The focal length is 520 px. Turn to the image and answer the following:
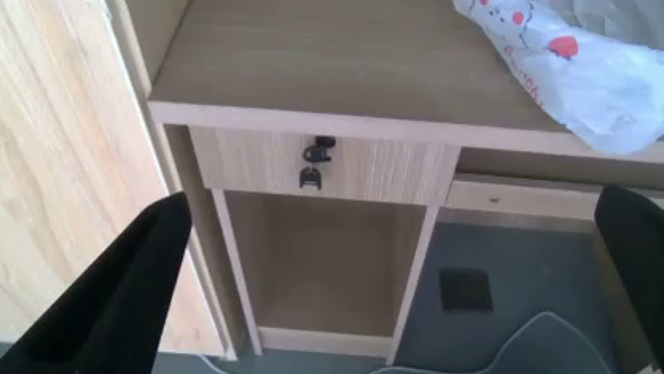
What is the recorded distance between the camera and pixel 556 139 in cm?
50.9

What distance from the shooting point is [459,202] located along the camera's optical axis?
0.615 meters

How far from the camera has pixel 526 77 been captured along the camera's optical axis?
512 millimetres

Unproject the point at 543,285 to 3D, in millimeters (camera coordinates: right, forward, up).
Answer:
(477, 1159, -225)

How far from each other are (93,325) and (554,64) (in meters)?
0.477

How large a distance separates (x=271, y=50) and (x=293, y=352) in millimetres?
675

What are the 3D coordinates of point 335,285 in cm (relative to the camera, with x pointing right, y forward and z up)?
(0.5, 100.8, -19.5)

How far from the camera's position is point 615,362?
1042mm

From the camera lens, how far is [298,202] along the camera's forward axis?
1141 millimetres

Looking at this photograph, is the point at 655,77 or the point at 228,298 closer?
the point at 655,77

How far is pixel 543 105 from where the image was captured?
50.4 centimetres

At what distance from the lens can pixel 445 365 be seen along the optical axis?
103.1cm

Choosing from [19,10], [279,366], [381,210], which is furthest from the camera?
[381,210]

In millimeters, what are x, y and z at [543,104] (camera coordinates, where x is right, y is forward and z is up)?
(202, 504, 78)

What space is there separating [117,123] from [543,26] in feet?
1.366

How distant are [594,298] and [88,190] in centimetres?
104.6

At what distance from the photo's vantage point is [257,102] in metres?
0.515

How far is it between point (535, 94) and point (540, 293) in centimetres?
76.5

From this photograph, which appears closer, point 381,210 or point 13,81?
point 13,81

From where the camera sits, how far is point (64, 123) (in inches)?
21.14

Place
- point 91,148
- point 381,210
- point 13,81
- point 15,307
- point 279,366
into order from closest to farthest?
1. point 13,81
2. point 91,148
3. point 15,307
4. point 279,366
5. point 381,210

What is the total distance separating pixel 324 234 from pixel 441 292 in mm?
290

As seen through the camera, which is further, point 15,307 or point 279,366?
point 279,366
